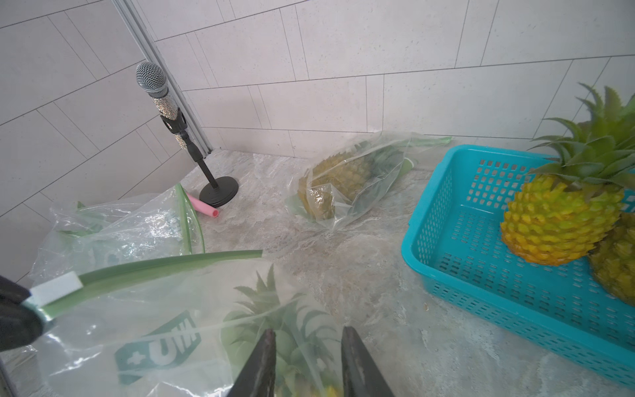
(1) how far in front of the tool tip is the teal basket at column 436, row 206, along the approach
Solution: 25.8cm
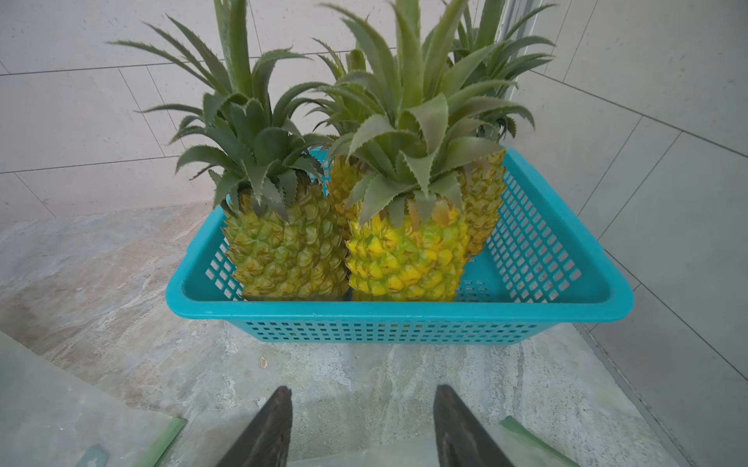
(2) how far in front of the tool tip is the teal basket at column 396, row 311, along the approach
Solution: 8.5cm
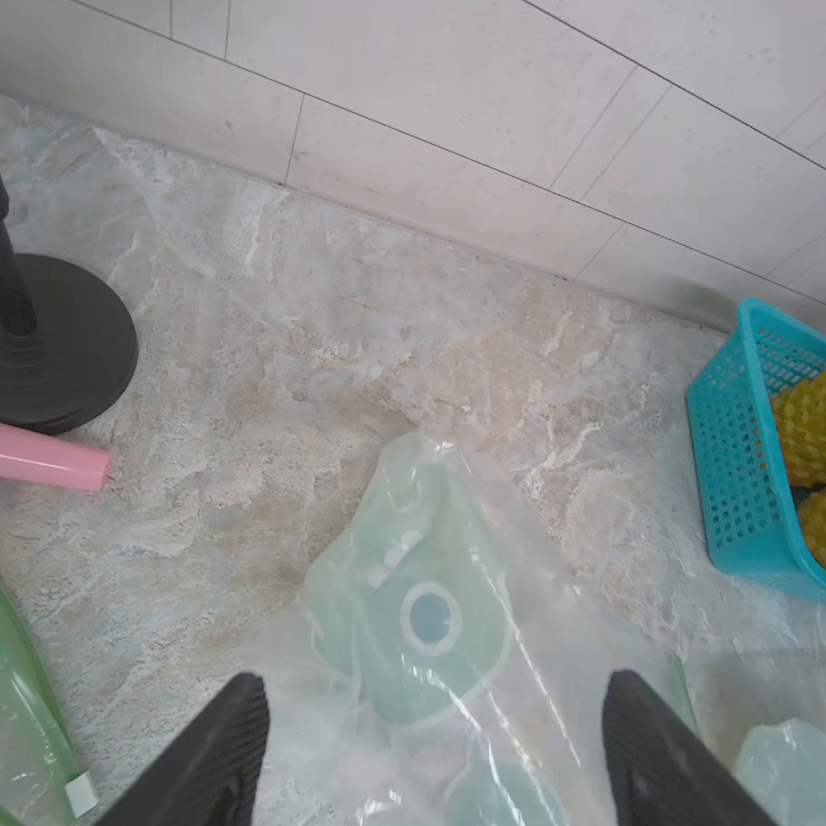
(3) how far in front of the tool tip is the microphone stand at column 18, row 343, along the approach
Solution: 21.1cm
